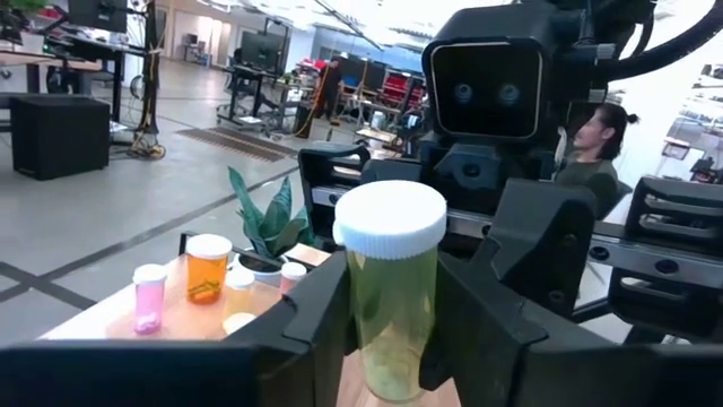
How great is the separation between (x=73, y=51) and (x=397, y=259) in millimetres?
4261

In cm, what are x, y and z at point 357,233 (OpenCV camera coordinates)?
(-0.1, 0.6, 8.6)

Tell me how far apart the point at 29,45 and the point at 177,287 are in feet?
12.064

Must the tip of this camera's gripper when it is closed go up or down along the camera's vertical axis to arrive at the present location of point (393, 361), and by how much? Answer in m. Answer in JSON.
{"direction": "down", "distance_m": 0.024}

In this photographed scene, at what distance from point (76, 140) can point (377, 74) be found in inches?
142.94

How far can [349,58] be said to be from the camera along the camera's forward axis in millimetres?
5203

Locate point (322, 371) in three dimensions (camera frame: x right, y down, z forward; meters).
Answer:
(-0.007, 0.029, 0.063)

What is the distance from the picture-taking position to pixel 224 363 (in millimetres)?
34

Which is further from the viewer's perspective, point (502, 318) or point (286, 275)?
point (286, 275)

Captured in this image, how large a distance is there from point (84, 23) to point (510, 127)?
4202 mm

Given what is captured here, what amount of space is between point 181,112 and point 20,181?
9.982ft

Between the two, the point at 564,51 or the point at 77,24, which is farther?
the point at 77,24

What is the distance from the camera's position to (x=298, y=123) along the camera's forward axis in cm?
566.8

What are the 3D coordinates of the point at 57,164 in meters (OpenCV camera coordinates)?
(-2.319, -0.317, 2.735)

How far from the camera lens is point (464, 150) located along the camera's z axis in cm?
17.4

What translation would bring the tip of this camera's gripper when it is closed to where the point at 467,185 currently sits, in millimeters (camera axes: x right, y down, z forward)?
(39, -29, 65)

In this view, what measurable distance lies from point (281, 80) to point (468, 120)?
5.702m

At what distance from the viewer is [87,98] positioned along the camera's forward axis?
2.937m

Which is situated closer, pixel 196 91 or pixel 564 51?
pixel 564 51

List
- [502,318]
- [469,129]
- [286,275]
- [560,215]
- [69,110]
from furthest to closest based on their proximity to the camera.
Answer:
[69,110] > [286,275] > [469,129] > [560,215] > [502,318]

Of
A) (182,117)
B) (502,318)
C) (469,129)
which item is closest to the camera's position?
(502,318)

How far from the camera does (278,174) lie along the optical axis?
430.9 centimetres

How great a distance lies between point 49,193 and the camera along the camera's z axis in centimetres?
255.7

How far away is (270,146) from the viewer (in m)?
5.279

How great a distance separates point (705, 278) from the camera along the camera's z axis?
0.125 meters

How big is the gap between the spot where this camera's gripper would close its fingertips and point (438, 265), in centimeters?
1.6

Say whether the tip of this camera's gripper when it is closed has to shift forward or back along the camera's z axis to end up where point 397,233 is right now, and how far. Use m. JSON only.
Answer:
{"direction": "back", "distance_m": 0.026}
